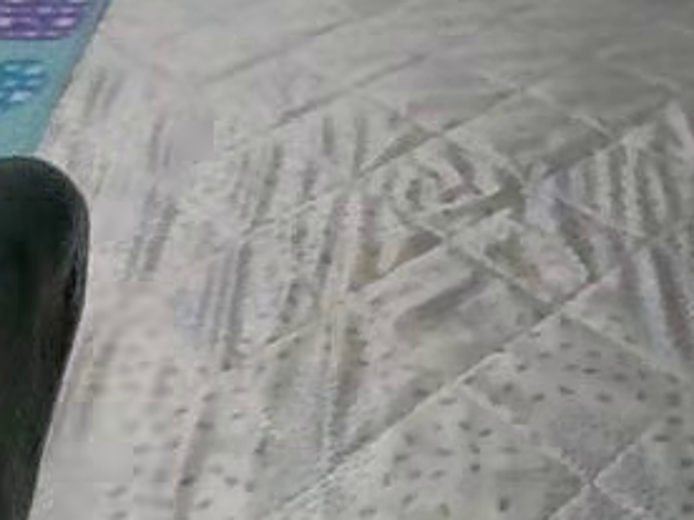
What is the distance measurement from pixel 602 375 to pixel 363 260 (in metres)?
0.177

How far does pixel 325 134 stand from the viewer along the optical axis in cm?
81.6

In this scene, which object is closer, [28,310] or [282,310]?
[28,310]

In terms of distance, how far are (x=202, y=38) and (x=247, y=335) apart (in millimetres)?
388

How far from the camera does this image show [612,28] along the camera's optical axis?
3.114 feet

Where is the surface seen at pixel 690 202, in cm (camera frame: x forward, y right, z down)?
(74.7, 25.2, -4.2)

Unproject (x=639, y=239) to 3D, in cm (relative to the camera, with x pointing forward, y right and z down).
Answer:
(71.5, 20.5, -1.4)

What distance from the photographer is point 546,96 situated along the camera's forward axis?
2.818 feet

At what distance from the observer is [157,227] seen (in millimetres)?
730

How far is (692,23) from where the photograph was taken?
0.959 meters

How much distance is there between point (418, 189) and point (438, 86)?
0.483 feet

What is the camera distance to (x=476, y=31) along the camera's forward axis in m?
0.944

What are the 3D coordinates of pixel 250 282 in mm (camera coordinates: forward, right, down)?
(685, -64, 15)

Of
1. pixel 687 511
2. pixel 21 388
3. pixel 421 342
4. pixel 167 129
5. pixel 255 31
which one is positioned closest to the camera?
pixel 21 388

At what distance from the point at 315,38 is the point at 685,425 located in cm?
50.7

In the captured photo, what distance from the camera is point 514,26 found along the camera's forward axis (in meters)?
0.953

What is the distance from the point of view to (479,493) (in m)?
0.558

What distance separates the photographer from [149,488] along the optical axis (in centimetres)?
56.5

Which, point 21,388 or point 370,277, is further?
point 370,277

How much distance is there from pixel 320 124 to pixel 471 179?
13.8cm

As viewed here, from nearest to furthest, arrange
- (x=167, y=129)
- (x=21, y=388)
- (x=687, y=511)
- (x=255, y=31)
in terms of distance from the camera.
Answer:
(x=21, y=388), (x=687, y=511), (x=167, y=129), (x=255, y=31)

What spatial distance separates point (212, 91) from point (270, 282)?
246mm

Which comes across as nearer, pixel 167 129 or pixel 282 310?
pixel 282 310
